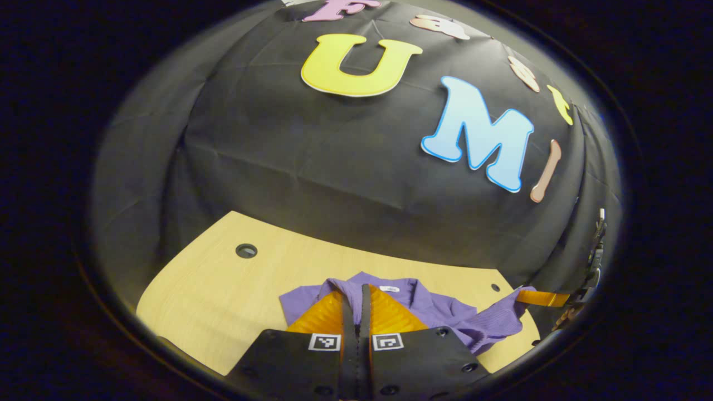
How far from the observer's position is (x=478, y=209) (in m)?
0.495

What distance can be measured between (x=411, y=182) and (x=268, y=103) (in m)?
0.505

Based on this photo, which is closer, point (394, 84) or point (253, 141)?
point (394, 84)

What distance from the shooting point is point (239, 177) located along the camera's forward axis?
0.501 metres

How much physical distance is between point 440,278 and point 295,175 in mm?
613

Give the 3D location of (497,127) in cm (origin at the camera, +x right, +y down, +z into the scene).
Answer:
(43.2, -26.9, 36.5)

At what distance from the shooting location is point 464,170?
438 millimetres

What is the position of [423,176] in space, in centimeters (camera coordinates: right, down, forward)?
(18.2, -8.8, 45.6)

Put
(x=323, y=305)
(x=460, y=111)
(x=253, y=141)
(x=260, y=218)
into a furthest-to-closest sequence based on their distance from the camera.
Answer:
(x=260, y=218)
(x=253, y=141)
(x=460, y=111)
(x=323, y=305)

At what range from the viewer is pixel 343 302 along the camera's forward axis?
105 mm

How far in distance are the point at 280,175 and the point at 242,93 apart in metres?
0.386

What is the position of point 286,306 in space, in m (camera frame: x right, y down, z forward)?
(-0.140, 0.230, 0.281)

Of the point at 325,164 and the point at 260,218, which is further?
the point at 260,218

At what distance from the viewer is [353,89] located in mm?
387

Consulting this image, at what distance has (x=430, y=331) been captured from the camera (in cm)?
6.2

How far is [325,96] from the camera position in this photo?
0.392 metres

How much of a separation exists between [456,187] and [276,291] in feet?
1.845

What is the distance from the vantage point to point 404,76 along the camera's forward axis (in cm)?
35.6

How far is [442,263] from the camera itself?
2.020ft

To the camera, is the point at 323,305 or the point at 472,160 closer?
the point at 323,305

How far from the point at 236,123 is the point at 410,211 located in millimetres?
651

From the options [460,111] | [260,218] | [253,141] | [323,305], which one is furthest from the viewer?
[260,218]

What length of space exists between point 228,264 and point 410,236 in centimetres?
53.6
